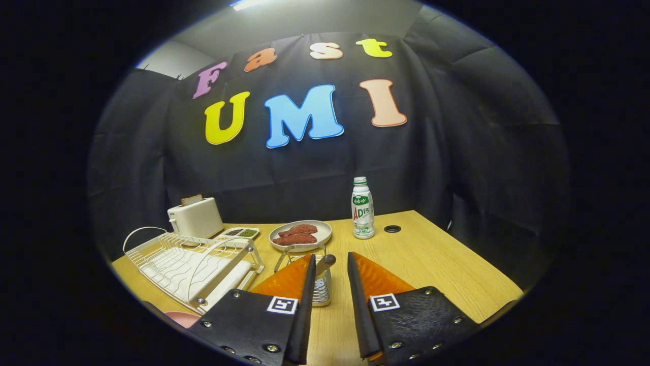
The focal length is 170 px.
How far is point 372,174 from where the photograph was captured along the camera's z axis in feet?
2.132

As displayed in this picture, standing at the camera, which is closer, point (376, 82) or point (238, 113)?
point (376, 82)

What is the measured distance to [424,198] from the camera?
0.651 m

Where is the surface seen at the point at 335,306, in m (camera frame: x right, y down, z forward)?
(0.007, 0.207, 0.196)

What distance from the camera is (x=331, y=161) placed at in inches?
25.73

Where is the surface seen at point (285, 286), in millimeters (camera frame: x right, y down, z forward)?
(-29, 71, 86)

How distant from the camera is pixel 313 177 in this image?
2.196 feet

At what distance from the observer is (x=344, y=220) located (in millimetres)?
620

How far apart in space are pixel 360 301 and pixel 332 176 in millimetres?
607

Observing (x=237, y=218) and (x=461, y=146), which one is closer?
(x=461, y=146)

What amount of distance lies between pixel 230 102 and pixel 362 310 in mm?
986

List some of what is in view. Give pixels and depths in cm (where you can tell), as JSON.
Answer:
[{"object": "white wire dish rack", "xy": [190, 267]}, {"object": "cream-coloured toaster", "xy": [195, 217], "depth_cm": 44.2}, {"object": "small metal wire basket", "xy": [322, 291]}, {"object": "green label", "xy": [362, 208], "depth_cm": 42.8}]

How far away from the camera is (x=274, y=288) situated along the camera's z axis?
82mm

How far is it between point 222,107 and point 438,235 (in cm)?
112.7

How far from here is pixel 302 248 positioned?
1.314 feet

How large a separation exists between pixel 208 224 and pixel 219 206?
251 millimetres

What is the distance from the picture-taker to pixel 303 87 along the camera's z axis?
0.607m

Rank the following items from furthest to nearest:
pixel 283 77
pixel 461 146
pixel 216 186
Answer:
pixel 216 186 → pixel 283 77 → pixel 461 146
